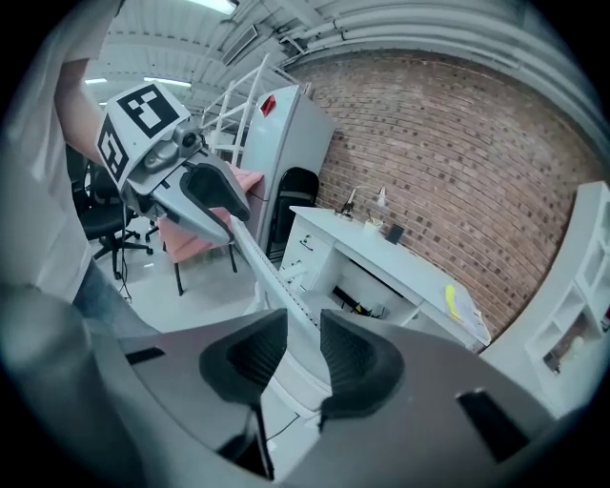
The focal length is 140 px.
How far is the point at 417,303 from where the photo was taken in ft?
1.609

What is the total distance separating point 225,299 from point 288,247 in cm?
62.8

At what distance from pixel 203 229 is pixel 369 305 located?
1309 millimetres

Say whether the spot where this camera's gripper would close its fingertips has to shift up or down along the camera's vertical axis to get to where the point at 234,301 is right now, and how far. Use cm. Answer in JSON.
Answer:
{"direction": "down", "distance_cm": 41.8}

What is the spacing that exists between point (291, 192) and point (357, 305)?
1.170m

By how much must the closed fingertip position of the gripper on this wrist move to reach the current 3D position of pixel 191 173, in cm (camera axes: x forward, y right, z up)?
(2.8, -13.1, 13.1)

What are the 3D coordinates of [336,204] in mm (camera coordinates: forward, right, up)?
(1317, 286, 331)

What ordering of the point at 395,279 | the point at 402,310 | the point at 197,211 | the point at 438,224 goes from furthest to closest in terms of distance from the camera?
the point at 438,224
the point at 402,310
the point at 395,279
the point at 197,211

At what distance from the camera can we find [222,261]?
4.102 ft

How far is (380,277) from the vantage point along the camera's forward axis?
1.974 feet

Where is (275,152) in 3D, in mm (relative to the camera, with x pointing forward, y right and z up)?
(878, -209, 596)

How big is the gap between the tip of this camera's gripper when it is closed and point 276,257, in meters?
1.311

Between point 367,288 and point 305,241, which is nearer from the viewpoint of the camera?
point 305,241

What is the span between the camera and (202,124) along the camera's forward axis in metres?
2.447

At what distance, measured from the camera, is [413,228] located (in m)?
0.919

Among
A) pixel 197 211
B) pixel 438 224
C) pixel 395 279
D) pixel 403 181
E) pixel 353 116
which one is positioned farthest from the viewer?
pixel 353 116

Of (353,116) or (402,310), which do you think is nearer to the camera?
(402,310)

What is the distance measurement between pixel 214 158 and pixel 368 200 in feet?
3.847

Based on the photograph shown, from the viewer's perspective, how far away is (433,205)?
2.630ft

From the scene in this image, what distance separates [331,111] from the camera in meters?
1.171

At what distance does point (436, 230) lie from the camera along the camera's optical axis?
0.809 metres

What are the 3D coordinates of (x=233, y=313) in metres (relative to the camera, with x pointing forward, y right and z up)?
(0.892, -0.525, -0.526)

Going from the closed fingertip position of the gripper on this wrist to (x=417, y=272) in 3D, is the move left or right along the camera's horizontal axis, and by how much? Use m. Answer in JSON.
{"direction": "right", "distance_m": 0.589}

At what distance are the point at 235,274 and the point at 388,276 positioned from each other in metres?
1.177

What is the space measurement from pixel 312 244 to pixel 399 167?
0.891 metres

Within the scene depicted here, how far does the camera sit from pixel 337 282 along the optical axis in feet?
4.331

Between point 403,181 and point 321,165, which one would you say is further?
point 321,165
